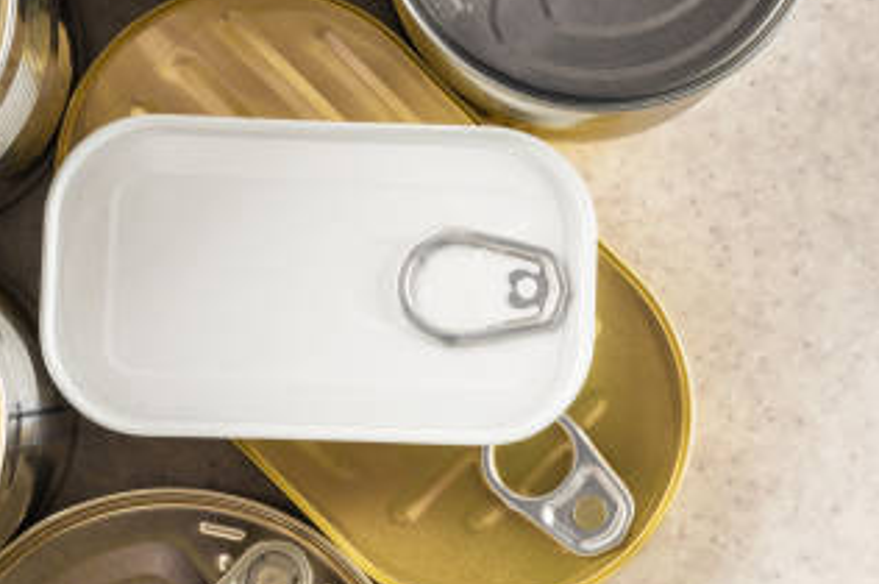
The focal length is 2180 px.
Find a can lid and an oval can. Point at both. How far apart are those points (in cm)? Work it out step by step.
Can lid: pixel (321, 279), depth: about 41.0 cm
Oval can: pixel (410, 485), depth: about 44.8 cm
Offset in the image plane: about 4.4 cm
Depth offset = 44.8 - 41.0 = 3.8 cm
Straight-line distance = sqrt(offset in the image plane^2 + depth offset^2) = sqrt(4.4^2 + 3.8^2) = 5.8 cm
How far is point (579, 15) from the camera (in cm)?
40.7
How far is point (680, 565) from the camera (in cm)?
48.6
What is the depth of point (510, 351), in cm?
40.7
